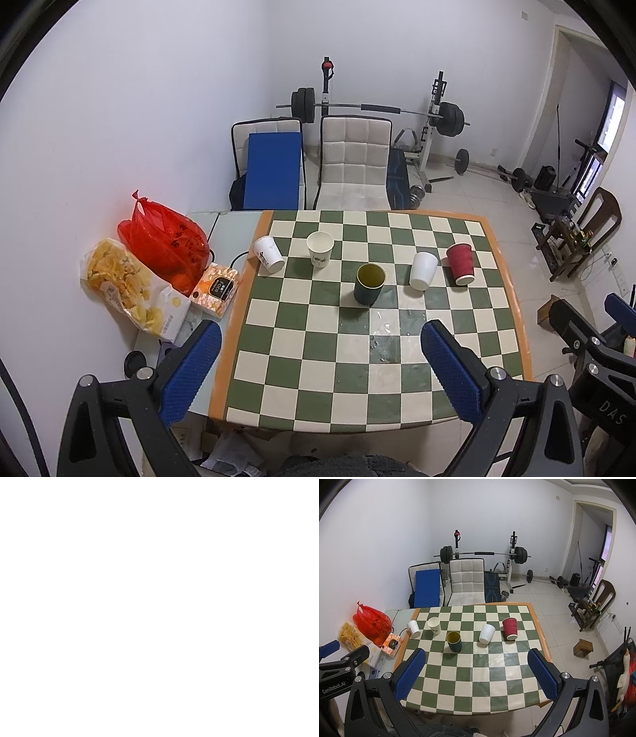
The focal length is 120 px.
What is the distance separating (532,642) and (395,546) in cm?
143.0

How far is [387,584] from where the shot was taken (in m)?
0.86

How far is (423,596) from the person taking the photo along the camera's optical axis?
125.9 centimetres

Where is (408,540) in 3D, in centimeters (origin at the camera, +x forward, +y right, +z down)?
(110.3, -81.3, -87.2)

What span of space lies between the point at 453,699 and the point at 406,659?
0.34 metres

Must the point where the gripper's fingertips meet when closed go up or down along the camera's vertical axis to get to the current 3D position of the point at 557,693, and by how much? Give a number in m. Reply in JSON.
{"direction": "down", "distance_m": 0.018}

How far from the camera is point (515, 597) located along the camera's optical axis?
6.992 ft

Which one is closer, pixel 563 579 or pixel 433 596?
pixel 433 596

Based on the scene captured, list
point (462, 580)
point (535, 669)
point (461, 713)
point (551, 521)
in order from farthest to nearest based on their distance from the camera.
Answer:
point (551, 521) → point (462, 580) → point (461, 713) → point (535, 669)

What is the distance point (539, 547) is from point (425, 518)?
2286mm

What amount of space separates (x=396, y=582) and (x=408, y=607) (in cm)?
38.6

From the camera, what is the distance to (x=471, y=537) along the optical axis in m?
1.97

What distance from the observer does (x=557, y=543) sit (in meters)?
1.96

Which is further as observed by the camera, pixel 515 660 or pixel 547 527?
pixel 547 527

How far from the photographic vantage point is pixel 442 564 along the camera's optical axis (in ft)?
7.17

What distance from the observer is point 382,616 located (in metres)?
0.66

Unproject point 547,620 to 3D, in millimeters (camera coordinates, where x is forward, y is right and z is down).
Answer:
(1737, 1135, 107)

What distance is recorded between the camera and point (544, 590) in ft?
7.67

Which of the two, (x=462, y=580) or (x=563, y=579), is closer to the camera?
(x=462, y=580)

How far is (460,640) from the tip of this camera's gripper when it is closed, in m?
0.45

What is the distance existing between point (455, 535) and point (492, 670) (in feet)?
6.59

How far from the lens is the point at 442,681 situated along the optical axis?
1.672 ft

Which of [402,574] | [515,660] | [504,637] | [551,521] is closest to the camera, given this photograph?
[515,660]

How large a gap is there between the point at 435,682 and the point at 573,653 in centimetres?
179.7

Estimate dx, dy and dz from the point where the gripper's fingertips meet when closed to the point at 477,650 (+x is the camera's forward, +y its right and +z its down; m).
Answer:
(0.509, 0.002, 0.159)

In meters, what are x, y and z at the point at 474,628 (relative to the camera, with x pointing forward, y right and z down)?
(0.742, -0.014, 0.087)

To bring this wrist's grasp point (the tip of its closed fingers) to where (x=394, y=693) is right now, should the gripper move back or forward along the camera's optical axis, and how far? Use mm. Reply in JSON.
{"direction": "back", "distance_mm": 74}
